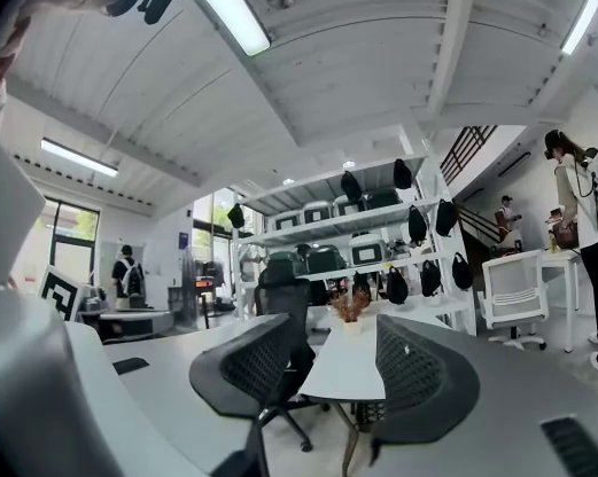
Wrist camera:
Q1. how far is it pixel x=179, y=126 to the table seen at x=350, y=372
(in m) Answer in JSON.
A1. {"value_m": 2.82}

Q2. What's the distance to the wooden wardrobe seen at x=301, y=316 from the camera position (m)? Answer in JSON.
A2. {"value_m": null}

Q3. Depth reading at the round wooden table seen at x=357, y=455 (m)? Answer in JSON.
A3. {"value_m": null}

